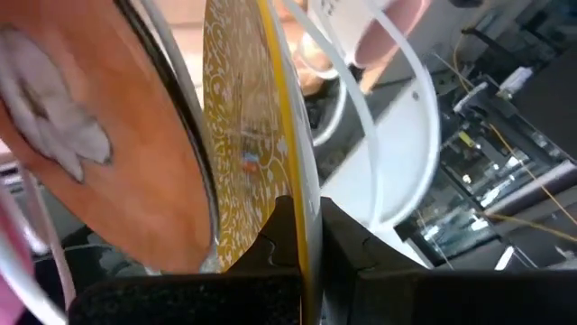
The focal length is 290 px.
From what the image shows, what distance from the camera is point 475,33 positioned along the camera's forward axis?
334.2 centimetres

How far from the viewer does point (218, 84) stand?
16.5cm

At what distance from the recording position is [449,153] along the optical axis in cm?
403.5

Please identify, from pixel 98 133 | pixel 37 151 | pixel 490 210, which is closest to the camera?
pixel 98 133

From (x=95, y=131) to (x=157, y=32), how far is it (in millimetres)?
85

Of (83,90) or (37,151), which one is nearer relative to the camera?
(83,90)

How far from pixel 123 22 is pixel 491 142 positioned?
443.1 centimetres

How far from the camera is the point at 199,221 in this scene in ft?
0.474

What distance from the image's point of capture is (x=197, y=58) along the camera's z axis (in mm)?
300

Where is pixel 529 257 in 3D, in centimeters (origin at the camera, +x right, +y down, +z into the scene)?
(324.8, 129.7, 388.6)

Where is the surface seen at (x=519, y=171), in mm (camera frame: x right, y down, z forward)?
(2974, 132, 3711)

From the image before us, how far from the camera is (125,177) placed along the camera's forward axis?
0.170 m

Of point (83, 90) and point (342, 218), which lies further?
point (83, 90)

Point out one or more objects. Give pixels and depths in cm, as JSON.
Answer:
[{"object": "orange-brown plate", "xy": [90, 135], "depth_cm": 16.9}, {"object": "yellow speckled plate", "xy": [248, 135], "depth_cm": 13.8}]

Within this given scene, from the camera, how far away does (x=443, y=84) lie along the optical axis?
12.442 feet

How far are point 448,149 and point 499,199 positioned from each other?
952 millimetres

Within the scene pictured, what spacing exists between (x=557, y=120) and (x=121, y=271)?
14.821 feet

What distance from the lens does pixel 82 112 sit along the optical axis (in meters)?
0.160
